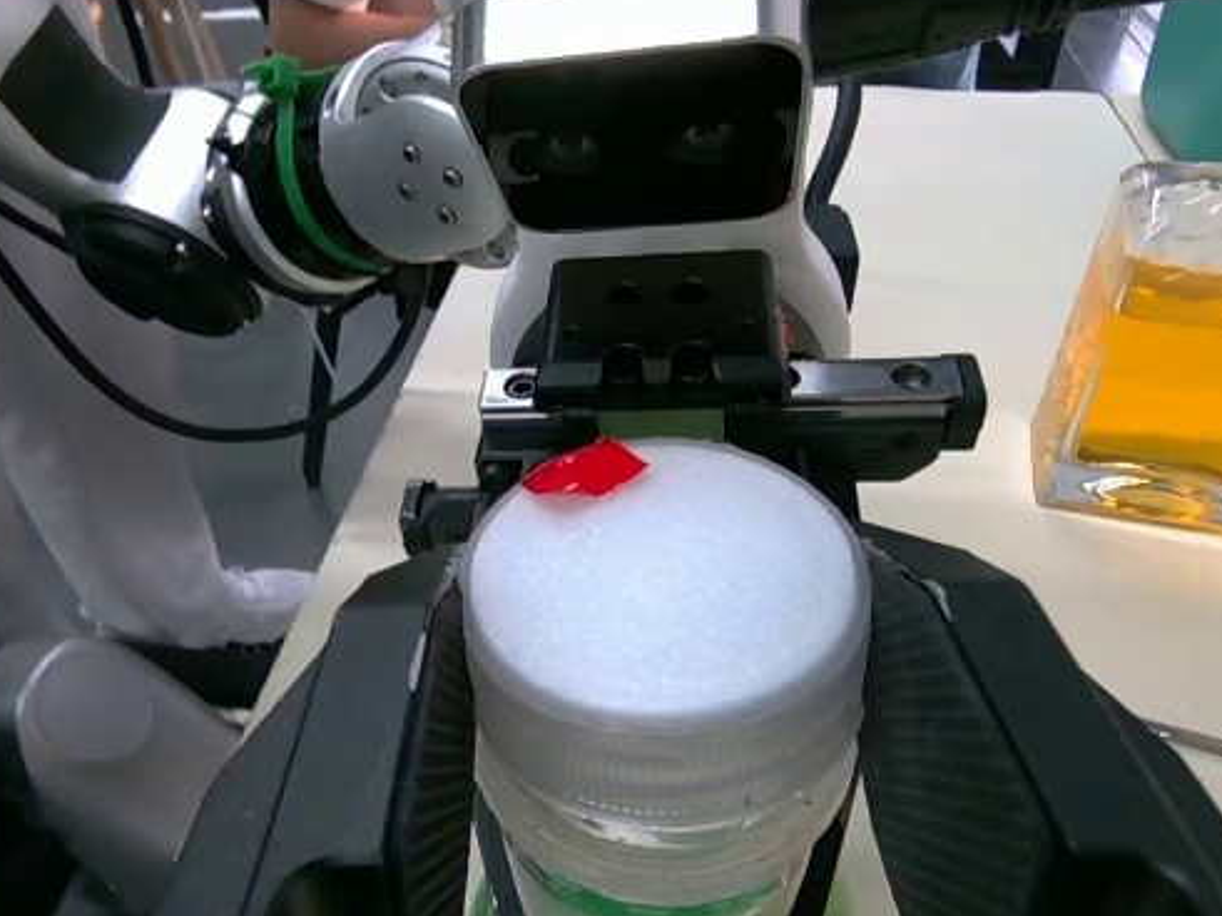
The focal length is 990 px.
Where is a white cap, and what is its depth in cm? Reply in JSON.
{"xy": [665, 626], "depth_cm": 8.2}
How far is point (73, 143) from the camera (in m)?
0.302
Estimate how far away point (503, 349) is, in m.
0.164
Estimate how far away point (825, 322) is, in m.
0.169
